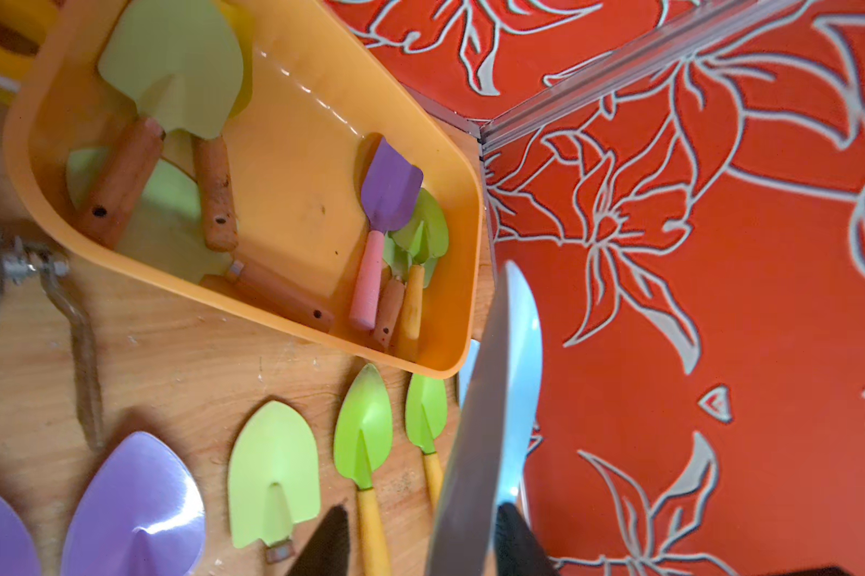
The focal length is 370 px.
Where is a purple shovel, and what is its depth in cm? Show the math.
Location: (135, 542)
Endpoints: (73, 516), (195, 564)
Span in pixels = sqrt((195 - 73)^2 + (564 - 516)^2) = 131 px
Actual span: about 7.9 cm
Distance = focal length * actual span / span in pixels = 370 * 7.9 / 131 = 22.3 cm
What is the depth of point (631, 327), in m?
0.54
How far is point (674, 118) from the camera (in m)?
0.49
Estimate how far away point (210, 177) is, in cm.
26.4
